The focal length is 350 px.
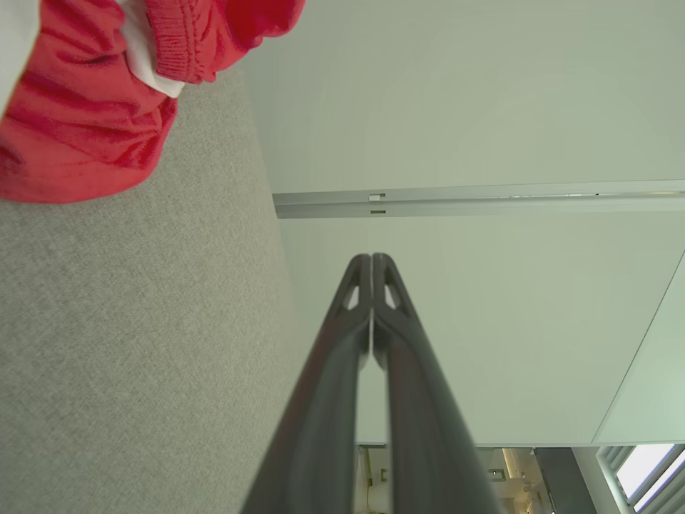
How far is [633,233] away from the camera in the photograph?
75.2 centimetres

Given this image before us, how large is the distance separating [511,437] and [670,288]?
696 mm

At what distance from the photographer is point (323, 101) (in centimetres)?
66.9

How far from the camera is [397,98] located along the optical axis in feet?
2.132

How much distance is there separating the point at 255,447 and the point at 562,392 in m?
1.078

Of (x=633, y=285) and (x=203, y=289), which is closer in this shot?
(x=203, y=289)

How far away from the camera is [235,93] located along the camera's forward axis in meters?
0.319

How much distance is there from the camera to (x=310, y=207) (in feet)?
2.657

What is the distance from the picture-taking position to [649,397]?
1.034 meters

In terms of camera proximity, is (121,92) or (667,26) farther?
(667,26)

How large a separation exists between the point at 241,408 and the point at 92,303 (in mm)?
193

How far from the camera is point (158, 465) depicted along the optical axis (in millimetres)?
217

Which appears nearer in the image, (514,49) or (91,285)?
(91,285)

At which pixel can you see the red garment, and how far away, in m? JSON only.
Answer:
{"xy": [88, 115], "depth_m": 0.141}

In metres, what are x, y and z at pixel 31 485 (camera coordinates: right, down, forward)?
(-0.129, 0.095, 0.144)

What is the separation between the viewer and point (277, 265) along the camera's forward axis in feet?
1.381

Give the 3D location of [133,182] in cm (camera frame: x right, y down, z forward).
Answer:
(-10.6, -3.8, 17.8)

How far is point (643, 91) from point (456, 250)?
0.470m
